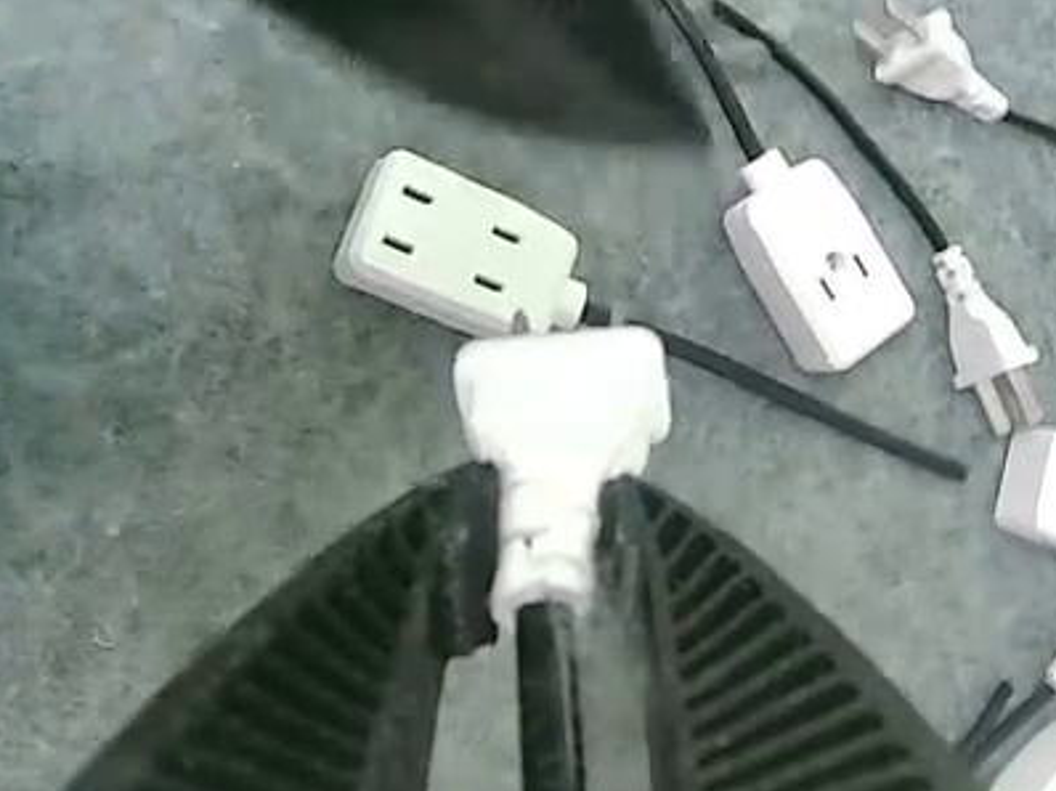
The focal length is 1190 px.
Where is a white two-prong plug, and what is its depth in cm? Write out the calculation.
Location: (561, 415)
Endpoints: (554, 332), (590, 600)
Apparent span = sqrt((590 - 554)^2 + (600 - 332)^2) = 270 px
True span ≈ 3.1 cm
Depth = focal length * true span / apparent span = 1190 * 3.1 / 270 = 13.7 cm
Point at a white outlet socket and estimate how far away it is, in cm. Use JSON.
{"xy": [449, 245], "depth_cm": 26.4}
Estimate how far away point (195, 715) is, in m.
0.089
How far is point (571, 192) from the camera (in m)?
0.299
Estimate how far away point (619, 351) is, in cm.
13.4
